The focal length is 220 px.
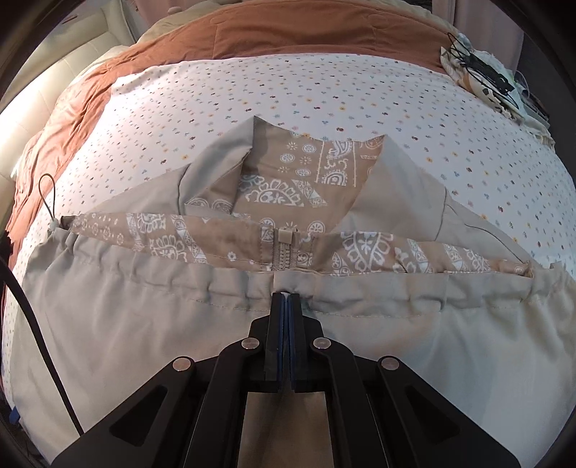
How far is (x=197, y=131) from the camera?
0.225 m

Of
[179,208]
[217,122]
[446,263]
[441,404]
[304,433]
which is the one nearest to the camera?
[441,404]

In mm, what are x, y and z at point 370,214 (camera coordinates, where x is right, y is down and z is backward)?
(56, -20, -136)

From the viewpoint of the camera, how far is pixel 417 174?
148 millimetres

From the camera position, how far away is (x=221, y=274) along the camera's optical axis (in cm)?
12.6

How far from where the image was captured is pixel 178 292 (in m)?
0.123

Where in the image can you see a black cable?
(32, 317)

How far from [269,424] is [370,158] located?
0.195m

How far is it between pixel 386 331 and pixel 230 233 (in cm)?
10.8

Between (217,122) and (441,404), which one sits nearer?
(441,404)

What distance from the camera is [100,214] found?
0.523 feet

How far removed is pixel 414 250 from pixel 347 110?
18.9 centimetres

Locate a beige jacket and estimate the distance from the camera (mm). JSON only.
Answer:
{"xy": [143, 324], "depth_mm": 113}

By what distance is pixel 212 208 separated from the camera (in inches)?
6.06

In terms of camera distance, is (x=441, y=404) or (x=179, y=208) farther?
(x=179, y=208)

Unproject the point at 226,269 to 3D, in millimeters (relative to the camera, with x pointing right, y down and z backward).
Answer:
(-33, 13, -127)

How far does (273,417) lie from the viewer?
9.3 centimetres

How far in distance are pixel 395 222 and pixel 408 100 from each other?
0.237 metres

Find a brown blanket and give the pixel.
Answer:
(288, 32)

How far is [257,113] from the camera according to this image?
0.226 metres
